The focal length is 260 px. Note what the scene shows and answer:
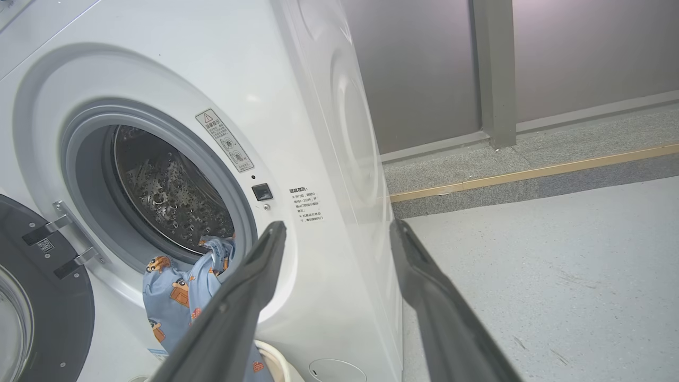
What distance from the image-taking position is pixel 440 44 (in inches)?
39.81

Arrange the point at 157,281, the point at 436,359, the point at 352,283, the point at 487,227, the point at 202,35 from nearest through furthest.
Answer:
the point at 436,359 < the point at 202,35 < the point at 352,283 < the point at 157,281 < the point at 487,227

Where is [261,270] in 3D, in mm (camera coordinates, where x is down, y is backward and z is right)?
(25, -81, -24)

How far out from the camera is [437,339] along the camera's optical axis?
66 millimetres

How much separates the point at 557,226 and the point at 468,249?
265mm

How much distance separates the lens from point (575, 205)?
0.802 metres

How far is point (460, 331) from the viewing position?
63mm

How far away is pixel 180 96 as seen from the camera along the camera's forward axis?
30.3 cm

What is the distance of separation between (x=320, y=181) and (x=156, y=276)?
37.8cm

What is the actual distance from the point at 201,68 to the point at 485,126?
1.140 meters

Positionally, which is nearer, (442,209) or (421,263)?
(421,263)

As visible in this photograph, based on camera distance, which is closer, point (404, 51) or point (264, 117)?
point (264, 117)

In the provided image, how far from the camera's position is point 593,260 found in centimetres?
61.9

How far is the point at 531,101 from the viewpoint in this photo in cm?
102.2

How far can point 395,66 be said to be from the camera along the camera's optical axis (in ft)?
3.527

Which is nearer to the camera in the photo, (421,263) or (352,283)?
(421,263)

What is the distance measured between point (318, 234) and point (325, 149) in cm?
11.0

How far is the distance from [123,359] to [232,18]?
74.4 centimetres

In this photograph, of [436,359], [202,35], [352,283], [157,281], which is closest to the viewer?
[436,359]

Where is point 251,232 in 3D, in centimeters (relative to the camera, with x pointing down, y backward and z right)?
(6.3, -38.0, -12.6)

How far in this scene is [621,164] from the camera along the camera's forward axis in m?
0.785

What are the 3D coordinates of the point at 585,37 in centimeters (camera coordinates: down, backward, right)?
(-54.8, -88.7, 89.6)

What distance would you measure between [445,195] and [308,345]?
2.371 ft
